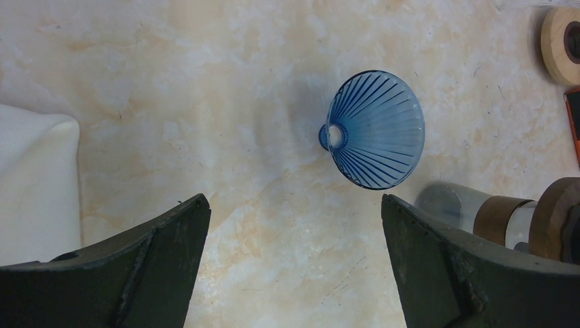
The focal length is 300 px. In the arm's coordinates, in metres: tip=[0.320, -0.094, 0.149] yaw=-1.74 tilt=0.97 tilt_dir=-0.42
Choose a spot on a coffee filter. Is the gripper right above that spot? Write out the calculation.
Coffee filter: at (35, 178)
Where the gripper would land: (246, 192)
Error right in the picture ≈ -0.151 m
Error up in the picture ≈ 0.013 m
Picture right, in the arm's axes = (cos(yaw), sin(yaw)) = (cos(-1.74), sin(-1.74)) = (-0.168, -0.986)
Picture up, in the arm's axes = (-sin(yaw), cos(yaw)) = (0.986, -0.168)
Move = error right × picture right + error up × picture up = -0.151 × (-0.168, -0.986) + 0.013 × (0.986, -0.168) = (0.038, 0.147) m
New position = tip + move = (0.320, -0.094) + (0.038, 0.147) = (0.358, 0.053) m
Length of the move = √(0.038² + 0.147²) = 0.152 m
Lined up (within 0.02 m)? 0.152 ≥ 0.02, so no
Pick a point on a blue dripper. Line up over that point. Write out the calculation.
Blue dripper: at (375, 130)
Where the gripper would land: (246, 192)
Error right in the picture ≈ 0.116 m
Error up in the picture ≈ 0.058 m
Picture right, in the arm's axes = (cos(yaw), sin(yaw)) = (cos(-1.74), sin(-1.74)) = (-0.168, -0.986)
Picture up, in the arm's axes = (-sin(yaw), cos(yaw)) = (0.986, -0.168)
Move = error right × picture right + error up × picture up = 0.116 × (-0.168, -0.986) + 0.058 × (0.986, -0.168) = (0.038, -0.124) m
New position = tip + move = (0.320, -0.094) + (0.038, -0.124) = (0.358, -0.218) m
Length of the move = √(0.038² + (-0.124)²) = 0.130 m
Lined up already (within 0.02 m)? 0.130 ≥ 0.02, so no
